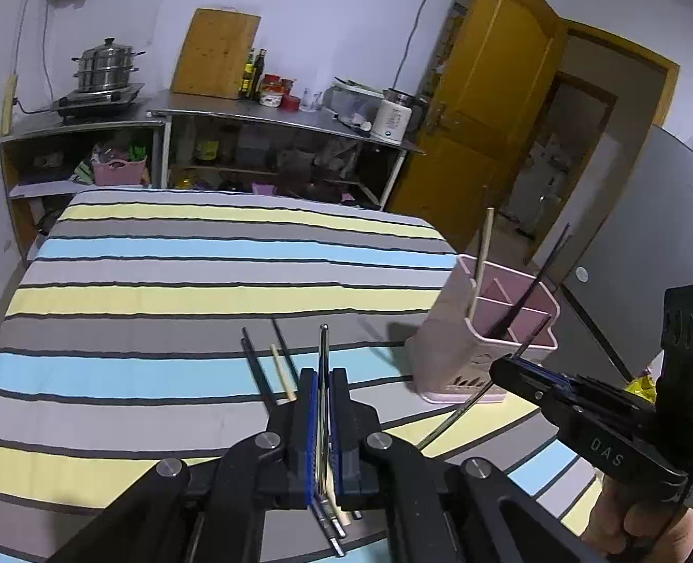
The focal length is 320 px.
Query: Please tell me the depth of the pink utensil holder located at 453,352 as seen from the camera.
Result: 30.5 centimeters
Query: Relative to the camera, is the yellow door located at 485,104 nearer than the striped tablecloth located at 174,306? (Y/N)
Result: N
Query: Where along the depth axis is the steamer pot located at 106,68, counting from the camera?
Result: 71.8 centimeters
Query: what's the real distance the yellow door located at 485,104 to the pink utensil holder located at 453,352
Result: 164.0 centimeters
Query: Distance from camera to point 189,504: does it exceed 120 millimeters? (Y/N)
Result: N
